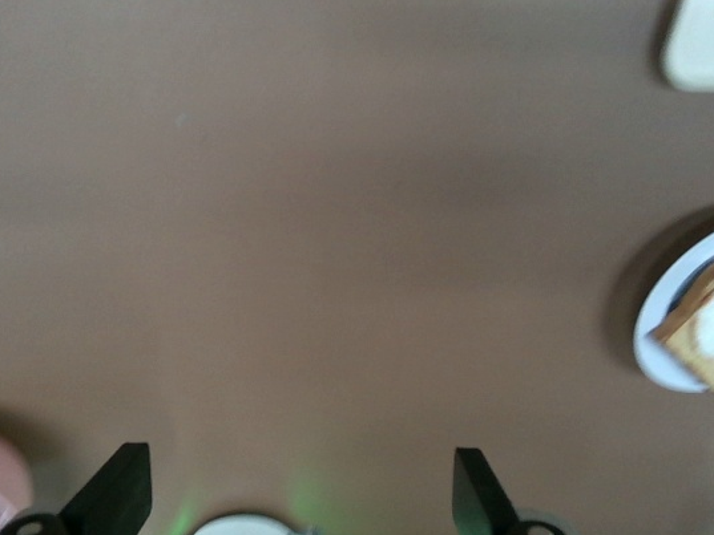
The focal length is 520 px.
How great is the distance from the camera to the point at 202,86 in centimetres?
40.2

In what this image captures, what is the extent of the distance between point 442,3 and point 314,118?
5.10 inches

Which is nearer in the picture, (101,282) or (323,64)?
(323,64)

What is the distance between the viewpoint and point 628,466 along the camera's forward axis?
0.692m

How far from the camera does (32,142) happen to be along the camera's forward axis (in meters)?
0.404

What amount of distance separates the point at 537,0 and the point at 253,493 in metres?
0.604

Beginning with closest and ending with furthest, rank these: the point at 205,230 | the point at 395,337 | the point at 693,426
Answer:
the point at 205,230
the point at 395,337
the point at 693,426

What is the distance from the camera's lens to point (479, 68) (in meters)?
0.421

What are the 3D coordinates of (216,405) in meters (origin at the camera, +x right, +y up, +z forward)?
(-0.156, -0.153, 0.559)

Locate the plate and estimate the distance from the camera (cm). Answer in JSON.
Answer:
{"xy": [656, 353], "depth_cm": 54.9}

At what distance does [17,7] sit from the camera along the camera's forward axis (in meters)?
0.361

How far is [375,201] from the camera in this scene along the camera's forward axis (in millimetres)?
465

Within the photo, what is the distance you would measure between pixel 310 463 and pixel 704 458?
0.531m

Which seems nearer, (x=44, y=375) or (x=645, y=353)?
(x=44, y=375)

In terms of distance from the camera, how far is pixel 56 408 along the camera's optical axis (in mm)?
535

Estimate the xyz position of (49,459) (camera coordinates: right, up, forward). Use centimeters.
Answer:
(-35.4, -22.2, 57.0)

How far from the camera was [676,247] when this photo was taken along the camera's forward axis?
0.530 m

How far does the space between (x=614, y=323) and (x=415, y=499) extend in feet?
1.106
